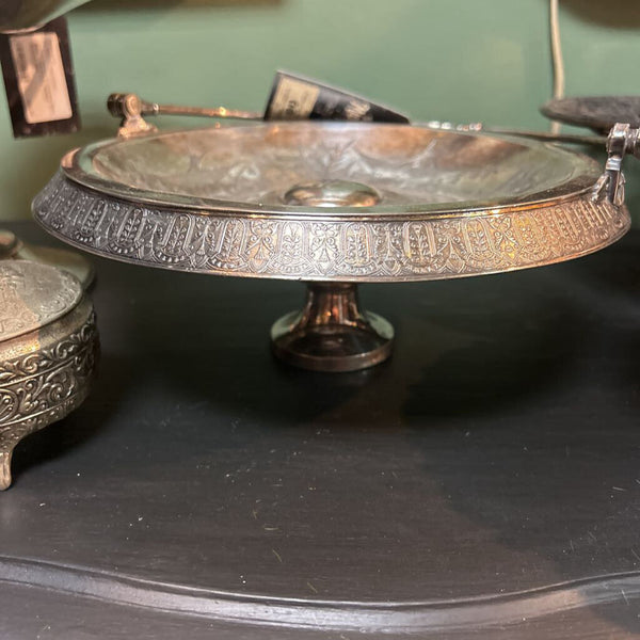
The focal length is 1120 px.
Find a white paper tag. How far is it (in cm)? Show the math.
Location: (41, 77)
Endpoints: (30, 33), (51, 121)
Apparent span = √((51 - 30)² + (121 - 33)²) = 90 px
Actual span ≈ 4.4 cm
Distance = focal length × actual span / apparent span = 1120 × 4.4 / 90 = 54.8 cm
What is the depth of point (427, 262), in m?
0.387
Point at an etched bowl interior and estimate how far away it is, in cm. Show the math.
Location: (334, 157)
Endpoints: (74, 161), (594, 170)
Apparent span = √((594 - 74)² + (170 - 161)²) = 520 px
Actual span ≈ 24.9 cm
Distance = focal length × actual span / apparent span = 1120 × 24.9 / 520 = 53.6 cm
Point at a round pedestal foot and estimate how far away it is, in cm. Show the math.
Location: (332, 332)
Endpoints: (271, 330), (393, 334)
Apparent span = √((393 - 271)² + (334 - 330)²) = 122 px
Actual span ≈ 5.6 cm
Distance = focal length × actual span / apparent span = 1120 × 5.6 / 122 = 51.4 cm
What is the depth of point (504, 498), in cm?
41.8
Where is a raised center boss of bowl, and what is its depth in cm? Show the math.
Location: (332, 194)
Endpoints: (285, 194), (379, 194)
Apparent span = 379 - 285 = 94 px
Actual span ≈ 4.1 cm
Distance = focal length × actual span / apparent span = 1120 × 4.1 / 94 = 48.9 cm
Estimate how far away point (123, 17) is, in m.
0.621
